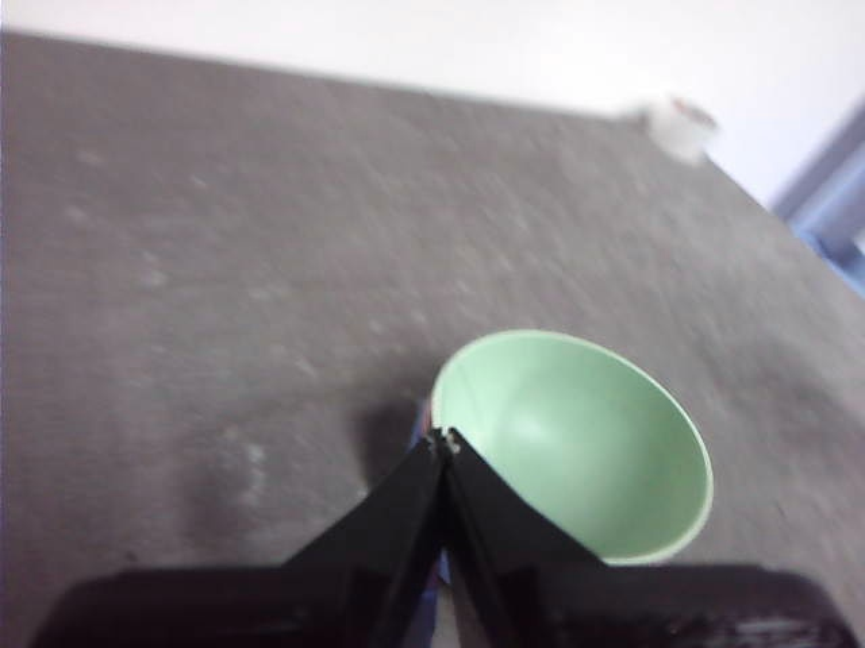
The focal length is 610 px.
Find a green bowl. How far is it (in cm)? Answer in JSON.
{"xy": [575, 425], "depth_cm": 39.6}
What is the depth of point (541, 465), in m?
0.395
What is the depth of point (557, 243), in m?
0.688
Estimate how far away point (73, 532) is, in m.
0.312
